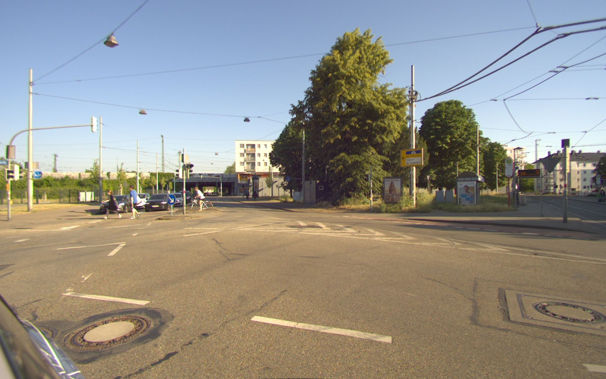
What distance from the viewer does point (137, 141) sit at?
56357mm

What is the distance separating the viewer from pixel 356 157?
26.4m

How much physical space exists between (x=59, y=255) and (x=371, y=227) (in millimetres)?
10613

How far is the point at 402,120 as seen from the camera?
28.5 meters

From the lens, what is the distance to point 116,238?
9816mm

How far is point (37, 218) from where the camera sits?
20.2m

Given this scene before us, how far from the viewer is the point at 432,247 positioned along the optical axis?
8.39 m

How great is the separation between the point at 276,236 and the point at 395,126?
2061 cm

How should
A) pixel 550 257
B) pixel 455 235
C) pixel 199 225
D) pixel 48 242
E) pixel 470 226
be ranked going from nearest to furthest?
pixel 550 257 < pixel 48 242 < pixel 455 235 < pixel 199 225 < pixel 470 226

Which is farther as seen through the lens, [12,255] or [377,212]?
[377,212]

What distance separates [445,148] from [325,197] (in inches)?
662

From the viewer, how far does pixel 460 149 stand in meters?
40.7

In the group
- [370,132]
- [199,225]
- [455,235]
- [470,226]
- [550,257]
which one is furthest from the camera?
[370,132]

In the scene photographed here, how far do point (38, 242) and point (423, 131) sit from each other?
41.1 meters

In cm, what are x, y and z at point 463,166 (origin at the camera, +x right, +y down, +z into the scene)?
(2144, -278, 4097)

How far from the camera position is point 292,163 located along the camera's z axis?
52735 millimetres

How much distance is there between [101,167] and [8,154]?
70.4ft

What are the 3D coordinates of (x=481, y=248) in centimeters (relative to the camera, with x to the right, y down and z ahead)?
(485, 155, 834)

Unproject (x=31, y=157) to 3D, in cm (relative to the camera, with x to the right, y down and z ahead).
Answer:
(-2023, -228, 2386)

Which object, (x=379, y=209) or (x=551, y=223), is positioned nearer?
(x=551, y=223)

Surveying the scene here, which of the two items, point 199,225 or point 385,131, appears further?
point 385,131

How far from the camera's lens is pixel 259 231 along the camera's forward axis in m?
11.2

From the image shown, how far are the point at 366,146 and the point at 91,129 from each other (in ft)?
67.3
